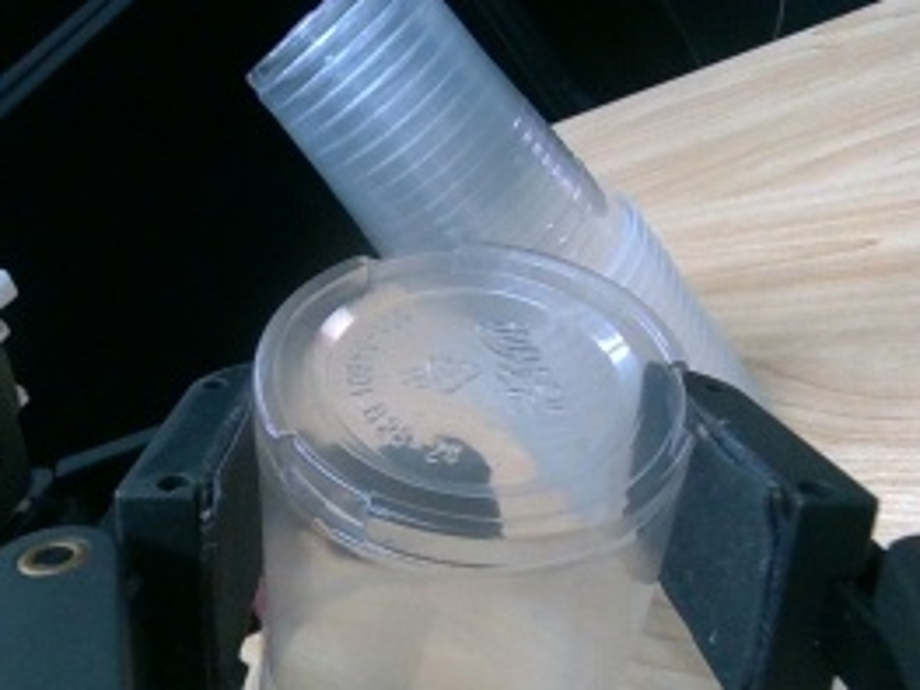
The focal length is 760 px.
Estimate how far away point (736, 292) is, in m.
0.305
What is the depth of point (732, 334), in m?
0.291
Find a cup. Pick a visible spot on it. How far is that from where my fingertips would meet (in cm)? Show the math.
Where the fingertips would meet: at (440, 432), depth ≈ 11.2 cm
Cup: at (470, 397), depth ≈ 9.2 cm
Forward = object depth − fingertip depth = 9.2 − 11.2 = -2.0 cm
Right of the fingertips ≈ 0.2 cm
Down from the fingertips ≈ -0.5 cm
Distance = √(forward² + right² + down²) = √((-2.0)² + 0.2² + (-0.5)²) = 2.1 cm
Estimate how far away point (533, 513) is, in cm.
8.0
